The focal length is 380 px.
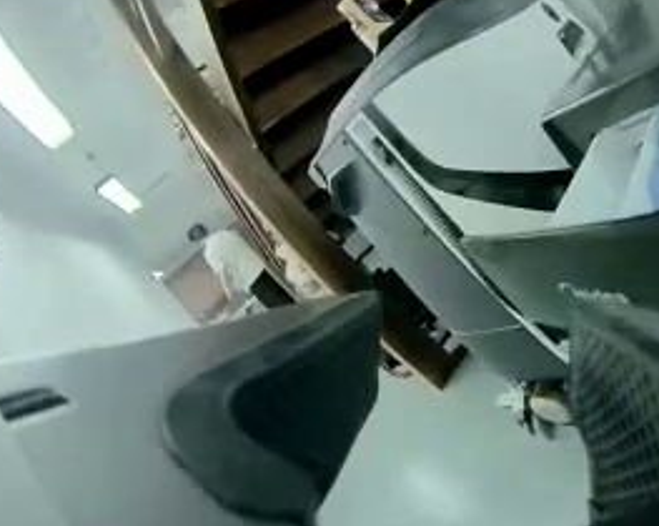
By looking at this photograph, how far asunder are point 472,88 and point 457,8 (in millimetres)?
149

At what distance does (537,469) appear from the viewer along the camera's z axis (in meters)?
1.047

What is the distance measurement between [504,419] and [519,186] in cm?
104.9

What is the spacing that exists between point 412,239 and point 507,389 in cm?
88.4

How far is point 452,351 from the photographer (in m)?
1.856

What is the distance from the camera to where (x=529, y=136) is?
502mm

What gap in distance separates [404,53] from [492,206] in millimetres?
313

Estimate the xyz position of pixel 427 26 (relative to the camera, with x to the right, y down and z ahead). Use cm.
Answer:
(14.2, -38.8, 53.5)

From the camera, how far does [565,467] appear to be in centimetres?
96.6

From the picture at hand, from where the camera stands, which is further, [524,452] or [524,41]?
[524,452]

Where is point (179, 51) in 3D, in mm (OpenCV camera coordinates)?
(-729, -860, 1574)

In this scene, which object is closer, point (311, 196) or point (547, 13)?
point (547, 13)

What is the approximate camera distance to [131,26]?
5.101 ft

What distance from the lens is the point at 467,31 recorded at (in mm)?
479

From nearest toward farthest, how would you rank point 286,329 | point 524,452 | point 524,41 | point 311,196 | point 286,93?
point 286,329, point 524,41, point 524,452, point 286,93, point 311,196

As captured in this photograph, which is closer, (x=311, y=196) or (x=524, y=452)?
(x=524, y=452)

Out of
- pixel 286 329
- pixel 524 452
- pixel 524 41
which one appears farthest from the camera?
pixel 524 452

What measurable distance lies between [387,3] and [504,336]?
1551 mm

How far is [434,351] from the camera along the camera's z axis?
177.9cm

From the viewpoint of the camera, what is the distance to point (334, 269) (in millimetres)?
1745

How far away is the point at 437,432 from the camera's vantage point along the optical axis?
159.2cm

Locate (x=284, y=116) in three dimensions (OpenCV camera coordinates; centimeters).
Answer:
(-21.8, -60.3, 160.3)

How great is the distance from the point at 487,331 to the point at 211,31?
4.018 ft
